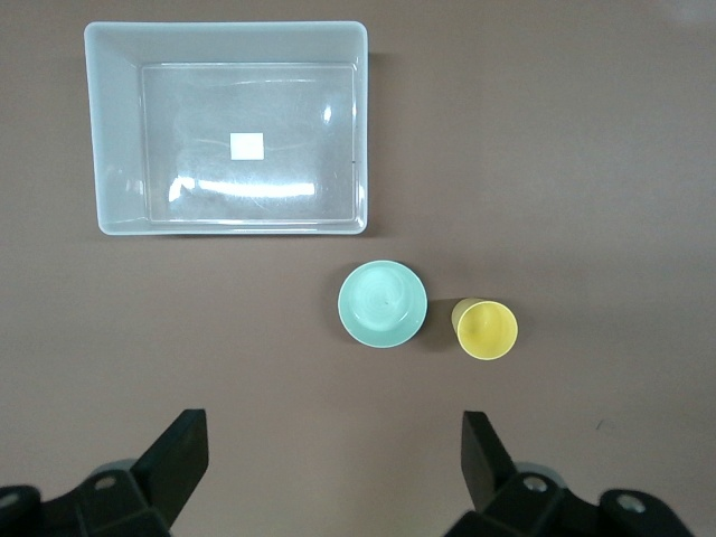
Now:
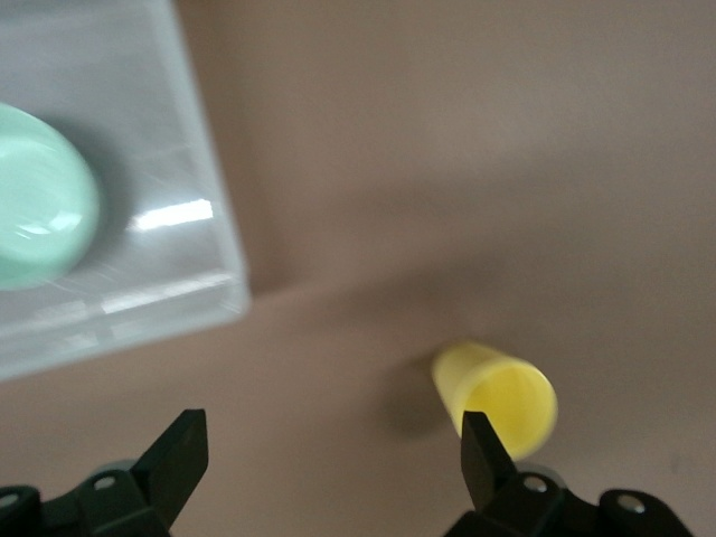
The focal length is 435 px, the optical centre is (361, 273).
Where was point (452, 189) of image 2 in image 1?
[489, 205]
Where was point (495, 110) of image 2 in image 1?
[526, 165]
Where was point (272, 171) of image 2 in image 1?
[389, 171]
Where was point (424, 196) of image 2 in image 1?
[472, 205]
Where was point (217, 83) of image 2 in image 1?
[372, 118]
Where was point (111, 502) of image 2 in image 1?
on the gripper
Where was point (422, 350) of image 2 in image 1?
[449, 297]
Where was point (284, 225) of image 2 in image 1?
[388, 203]
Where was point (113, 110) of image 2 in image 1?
[315, 121]
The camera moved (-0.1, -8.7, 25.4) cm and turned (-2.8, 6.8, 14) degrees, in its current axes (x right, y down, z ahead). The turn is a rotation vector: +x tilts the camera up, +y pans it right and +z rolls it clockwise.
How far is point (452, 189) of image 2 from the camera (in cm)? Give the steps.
In image 1: (489, 205)
Lens distortion: small
Without the rotation = (489, 205) rotated by (2.8, -6.8, -14) degrees = (414, 163)
Shift in x = 414 − 452 = -38 px
Pixels from centre = 414 − 361 = 53 px
Depth = (focal length × move right − pixels from centre × move ahead) / shift = (435 × (-0.1) − 53 × 25.4) / (-38) = (-43.5 − 1346.2) / (-38) = -1389.7 / (-38) = 36.6 cm
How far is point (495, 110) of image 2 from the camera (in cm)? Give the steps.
In image 1: (526, 165)
Lens distortion: small
Without the rotation = (526, 165) rotated by (2.8, -6.8, -14) degrees = (439, 116)
Shift in x = 439 − 495 = -56 px
Pixels from centre = 439 − 361 = 78 px
Depth = (focal length × move right − pixels from centre × move ahead) / shift = (435 × (-0.1) − 78 × 25.4) / (-56) = (-43.5 − 1981.2) / (-56) = -2024.7 / (-56) = 36.2 cm
